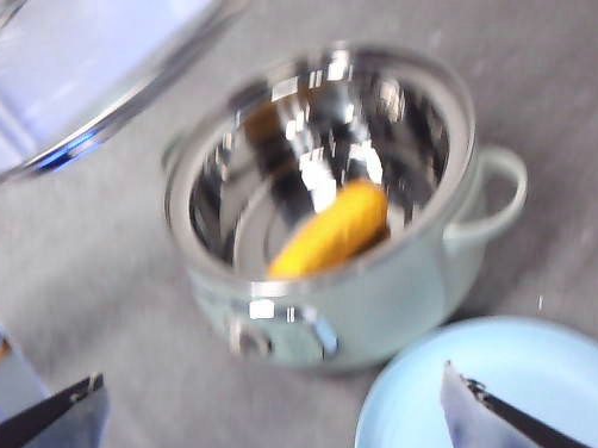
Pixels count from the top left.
Which way should the end effector shift to line up with the light-blue round plate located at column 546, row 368, left or right?
=> right
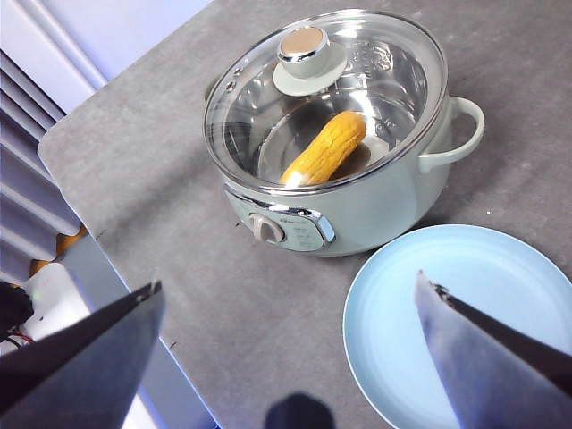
Which way should the end effector shift to line up with the plate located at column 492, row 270, left or right?
=> right
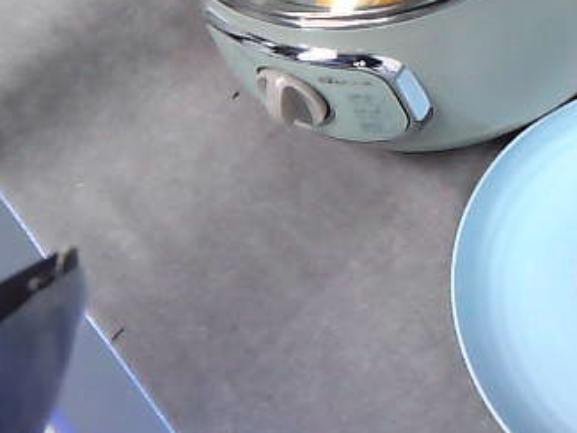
Which way should the end effector shift to line up with the round knob, left or right?
=> left
